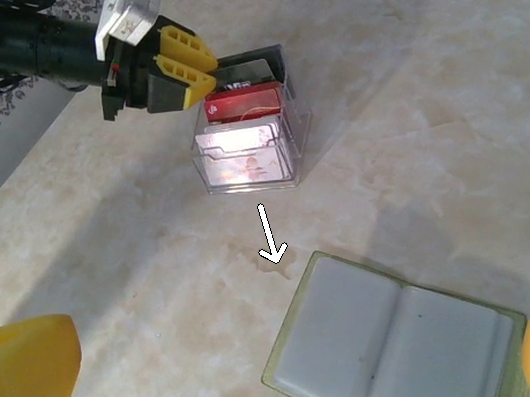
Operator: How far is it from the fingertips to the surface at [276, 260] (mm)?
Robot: Distance from the claw tips to the surface at [276, 260] is estimated at 312 mm.
